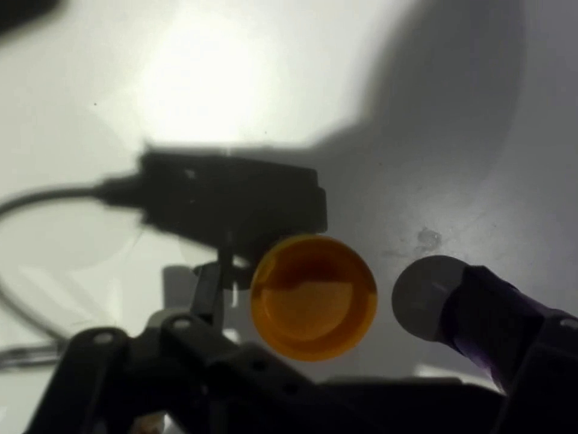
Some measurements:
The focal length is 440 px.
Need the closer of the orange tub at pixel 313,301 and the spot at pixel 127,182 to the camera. the orange tub at pixel 313,301
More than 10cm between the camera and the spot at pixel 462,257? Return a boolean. true
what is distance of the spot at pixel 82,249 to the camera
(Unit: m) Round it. 0.21m
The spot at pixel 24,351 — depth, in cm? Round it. 22cm
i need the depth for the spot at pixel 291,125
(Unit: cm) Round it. 22cm
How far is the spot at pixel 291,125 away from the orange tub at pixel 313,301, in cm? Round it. 9cm
